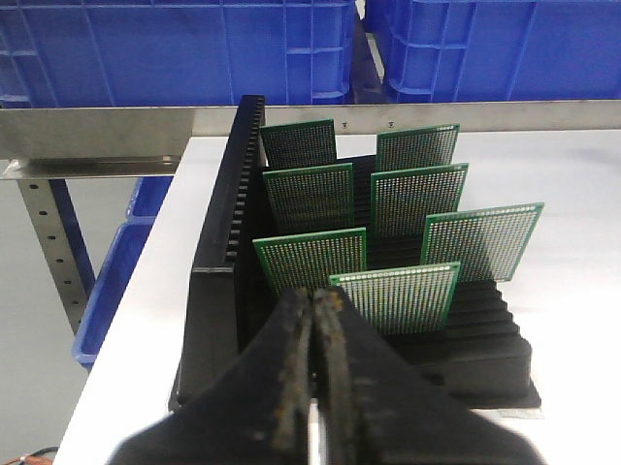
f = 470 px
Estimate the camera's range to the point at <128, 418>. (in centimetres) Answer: Its depth is about 26.6 centimeters.
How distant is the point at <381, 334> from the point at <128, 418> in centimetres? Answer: Close to 14.9 centimeters.
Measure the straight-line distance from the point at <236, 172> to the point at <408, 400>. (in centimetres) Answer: About 25.2 centimeters apart.
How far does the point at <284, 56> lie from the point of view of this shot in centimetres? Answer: It's 52.9 centimeters away.
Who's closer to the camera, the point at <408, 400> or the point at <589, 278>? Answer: The point at <408, 400> is closest.
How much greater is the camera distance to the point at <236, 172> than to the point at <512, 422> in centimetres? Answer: The point at <236, 172> is farther by 4.6 centimeters.
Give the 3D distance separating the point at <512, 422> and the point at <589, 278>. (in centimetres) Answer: Just about 15.6 centimeters.
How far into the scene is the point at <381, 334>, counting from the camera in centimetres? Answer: It's roughly 27.6 centimeters from the lens.
